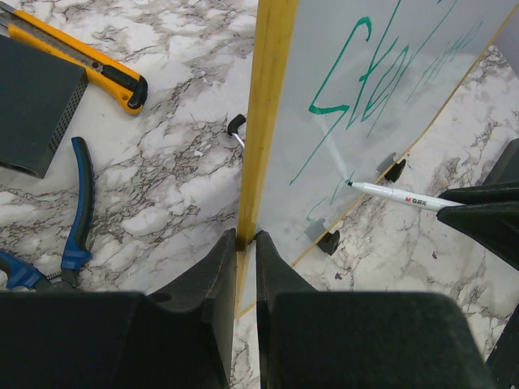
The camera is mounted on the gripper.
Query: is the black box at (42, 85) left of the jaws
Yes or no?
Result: yes
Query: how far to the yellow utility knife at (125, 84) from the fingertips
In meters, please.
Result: About 0.22 m straight-line.
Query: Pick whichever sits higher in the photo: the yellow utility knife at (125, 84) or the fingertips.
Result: The yellow utility knife at (125, 84) is higher in the photo.
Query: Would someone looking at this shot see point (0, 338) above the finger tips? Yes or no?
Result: No.
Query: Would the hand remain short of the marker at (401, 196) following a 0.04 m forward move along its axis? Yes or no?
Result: yes
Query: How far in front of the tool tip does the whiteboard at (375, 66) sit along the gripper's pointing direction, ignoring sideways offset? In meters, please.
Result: Looks like 0.03 m.
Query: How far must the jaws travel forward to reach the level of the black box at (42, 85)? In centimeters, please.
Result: Looks like 15 cm.
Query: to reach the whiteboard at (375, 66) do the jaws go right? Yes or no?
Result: yes
